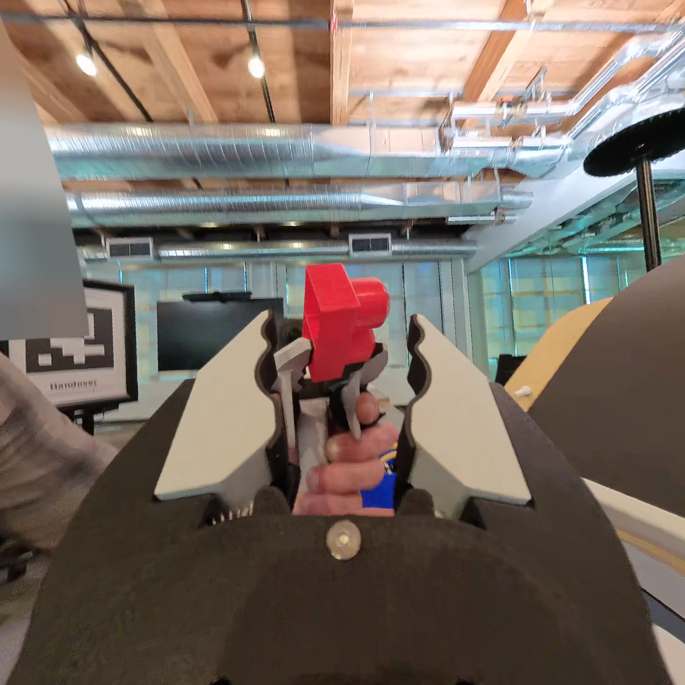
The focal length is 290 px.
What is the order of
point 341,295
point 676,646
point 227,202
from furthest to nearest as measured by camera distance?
1. point 227,202
2. point 676,646
3. point 341,295

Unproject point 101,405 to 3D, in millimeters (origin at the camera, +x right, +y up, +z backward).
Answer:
(-578, -150, -688)

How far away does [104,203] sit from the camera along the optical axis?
10.386 ft

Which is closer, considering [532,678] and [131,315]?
[532,678]

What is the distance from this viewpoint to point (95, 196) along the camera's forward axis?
3.152 m

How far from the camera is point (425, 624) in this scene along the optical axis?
0.134 feet

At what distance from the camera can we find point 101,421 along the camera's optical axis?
14.823 feet

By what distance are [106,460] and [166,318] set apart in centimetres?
406.3

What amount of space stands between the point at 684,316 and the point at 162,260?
18.101 ft

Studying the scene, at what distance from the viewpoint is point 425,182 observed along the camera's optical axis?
3386 mm

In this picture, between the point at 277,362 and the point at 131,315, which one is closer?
the point at 277,362

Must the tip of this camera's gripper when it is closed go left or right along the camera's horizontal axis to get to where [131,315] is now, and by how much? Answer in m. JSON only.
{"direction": "left", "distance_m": 0.557}

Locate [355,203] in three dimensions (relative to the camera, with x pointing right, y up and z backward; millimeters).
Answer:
(146, 1602, -3321)

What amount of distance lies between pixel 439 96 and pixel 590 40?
116.2 cm

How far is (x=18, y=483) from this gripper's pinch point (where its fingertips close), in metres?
0.399

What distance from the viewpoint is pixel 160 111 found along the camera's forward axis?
2804 mm

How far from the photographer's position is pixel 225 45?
223.1 cm

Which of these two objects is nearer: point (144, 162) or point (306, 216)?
point (144, 162)

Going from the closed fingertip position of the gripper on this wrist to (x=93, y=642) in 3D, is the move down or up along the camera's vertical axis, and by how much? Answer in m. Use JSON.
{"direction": "down", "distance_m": 0.056}

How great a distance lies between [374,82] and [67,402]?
3266 millimetres

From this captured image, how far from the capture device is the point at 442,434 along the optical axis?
74 mm

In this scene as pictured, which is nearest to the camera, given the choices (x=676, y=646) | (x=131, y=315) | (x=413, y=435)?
(x=413, y=435)

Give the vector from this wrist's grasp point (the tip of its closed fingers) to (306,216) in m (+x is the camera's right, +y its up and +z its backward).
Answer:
(-0.435, 1.503, -3.297)

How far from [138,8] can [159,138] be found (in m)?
0.824

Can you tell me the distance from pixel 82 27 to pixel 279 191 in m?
1.745

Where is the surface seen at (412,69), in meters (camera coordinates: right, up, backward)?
(0.607, 2.357, -2.477)

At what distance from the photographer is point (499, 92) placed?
2710mm
